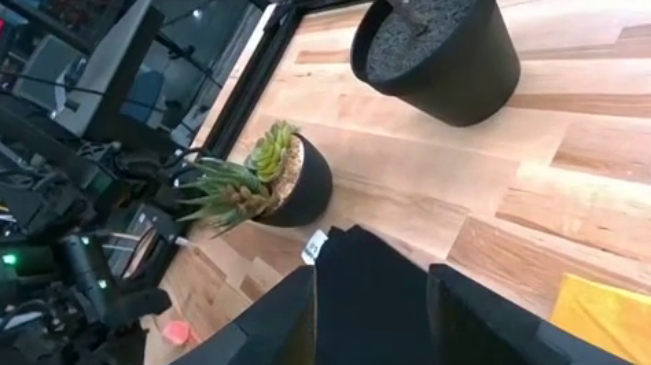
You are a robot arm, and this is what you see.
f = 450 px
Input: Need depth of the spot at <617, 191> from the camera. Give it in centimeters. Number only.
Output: 27.1
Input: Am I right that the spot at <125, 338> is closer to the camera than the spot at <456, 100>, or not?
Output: no
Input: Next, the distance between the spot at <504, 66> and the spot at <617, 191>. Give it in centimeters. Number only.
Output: 12.6
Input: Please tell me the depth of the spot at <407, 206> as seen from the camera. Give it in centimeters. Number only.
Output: 39.1
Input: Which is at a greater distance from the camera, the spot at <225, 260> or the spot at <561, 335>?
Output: spot at <225, 260>
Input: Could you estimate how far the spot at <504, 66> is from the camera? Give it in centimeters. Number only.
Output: 34.2
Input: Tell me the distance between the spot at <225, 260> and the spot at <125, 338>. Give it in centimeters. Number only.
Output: 15.1
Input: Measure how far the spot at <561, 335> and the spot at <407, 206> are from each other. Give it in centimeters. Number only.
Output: 32.6
